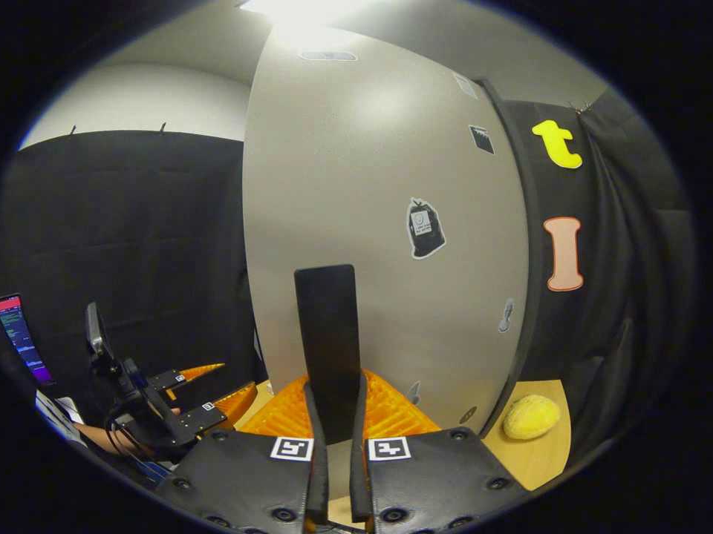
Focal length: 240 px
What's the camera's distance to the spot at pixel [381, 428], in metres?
Somewhere near 0.077m.
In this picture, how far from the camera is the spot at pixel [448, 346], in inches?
7.1in or so.
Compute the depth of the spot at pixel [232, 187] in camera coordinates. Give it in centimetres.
Roughly 102.3cm from the viewpoint.
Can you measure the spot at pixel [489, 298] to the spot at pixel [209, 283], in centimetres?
Around 112.6cm.
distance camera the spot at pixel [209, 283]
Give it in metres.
Around 0.972m.
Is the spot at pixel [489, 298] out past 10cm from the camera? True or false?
true
